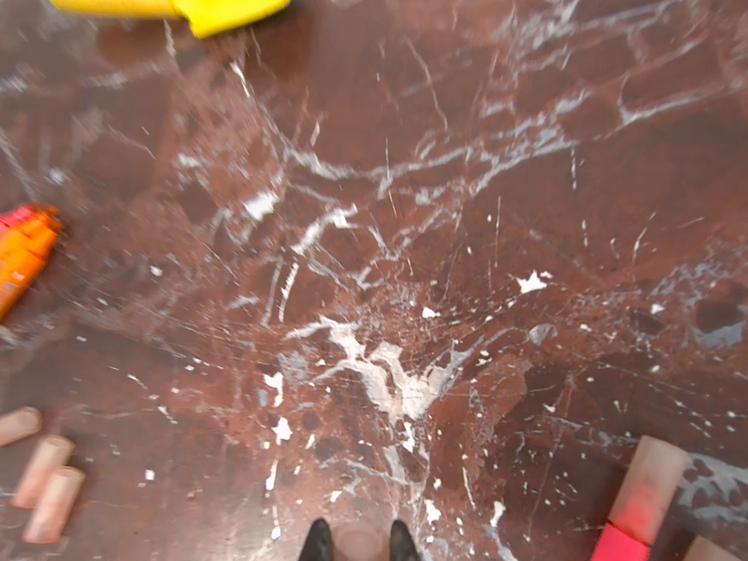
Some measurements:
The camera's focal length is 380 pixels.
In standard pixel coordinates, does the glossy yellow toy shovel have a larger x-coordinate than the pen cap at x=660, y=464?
No.
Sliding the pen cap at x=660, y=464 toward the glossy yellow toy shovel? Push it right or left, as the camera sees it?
Left.
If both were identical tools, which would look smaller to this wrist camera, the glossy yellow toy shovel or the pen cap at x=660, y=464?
The glossy yellow toy shovel.
